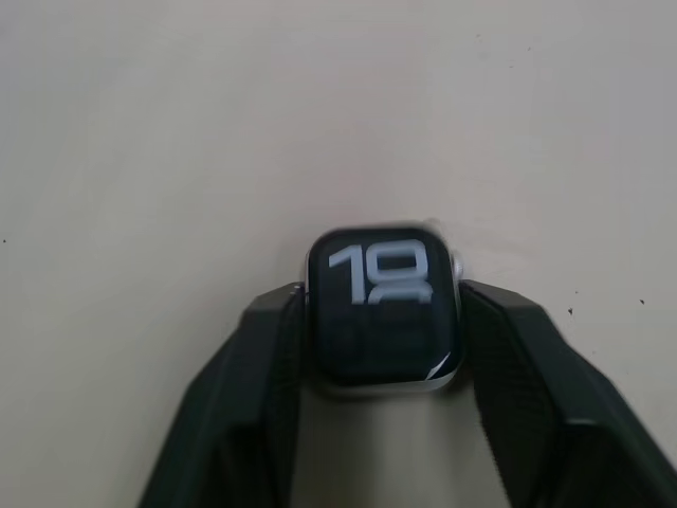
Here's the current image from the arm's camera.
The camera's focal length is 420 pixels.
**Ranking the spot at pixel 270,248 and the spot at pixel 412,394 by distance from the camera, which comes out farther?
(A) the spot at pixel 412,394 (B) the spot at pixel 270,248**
B

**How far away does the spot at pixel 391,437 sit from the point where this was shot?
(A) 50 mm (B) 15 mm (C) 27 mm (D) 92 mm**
D

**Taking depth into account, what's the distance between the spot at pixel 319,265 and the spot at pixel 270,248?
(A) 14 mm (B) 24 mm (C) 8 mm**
B

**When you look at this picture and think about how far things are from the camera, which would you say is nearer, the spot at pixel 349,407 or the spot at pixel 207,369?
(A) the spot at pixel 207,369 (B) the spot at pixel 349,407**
A

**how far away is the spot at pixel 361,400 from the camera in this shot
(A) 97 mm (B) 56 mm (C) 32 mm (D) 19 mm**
A

